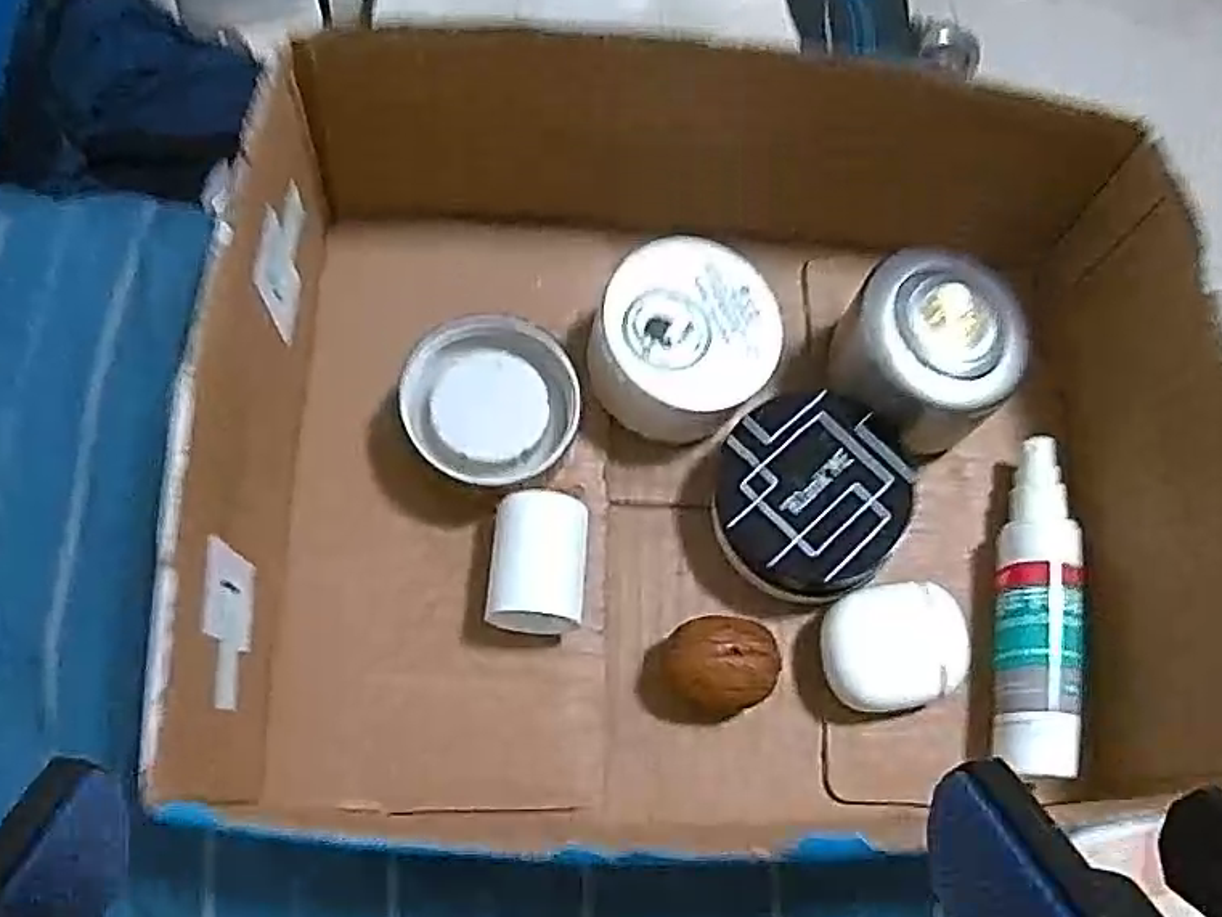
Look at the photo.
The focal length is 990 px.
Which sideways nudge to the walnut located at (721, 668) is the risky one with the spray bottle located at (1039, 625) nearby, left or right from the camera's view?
right
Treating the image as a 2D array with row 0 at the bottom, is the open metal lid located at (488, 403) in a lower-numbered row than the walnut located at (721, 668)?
no
